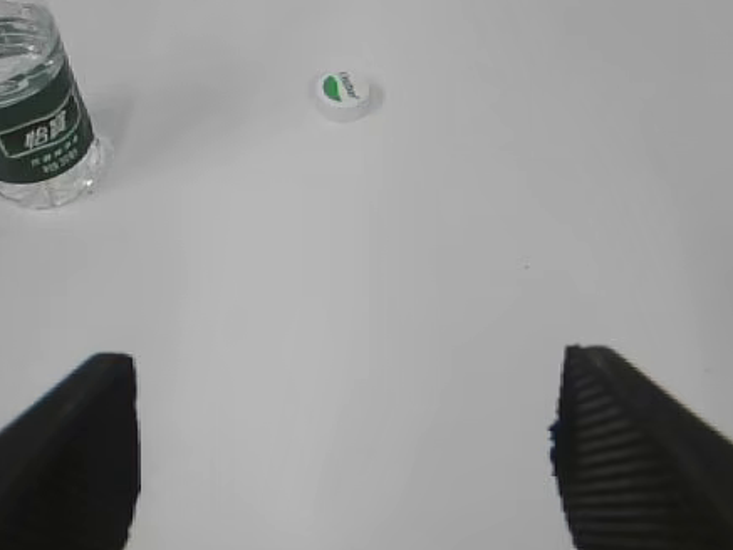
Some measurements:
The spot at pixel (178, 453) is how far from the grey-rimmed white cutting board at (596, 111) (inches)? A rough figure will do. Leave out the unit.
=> Not in this picture.
